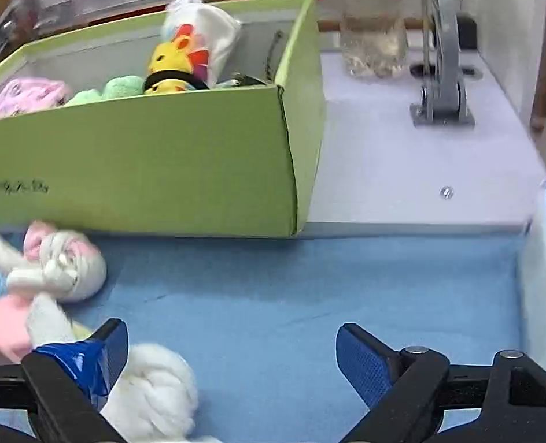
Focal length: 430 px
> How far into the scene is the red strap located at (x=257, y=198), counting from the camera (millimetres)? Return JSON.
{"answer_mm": null}
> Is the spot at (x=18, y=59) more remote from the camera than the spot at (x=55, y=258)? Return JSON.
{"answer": true}
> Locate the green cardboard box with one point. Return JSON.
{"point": [136, 156]}
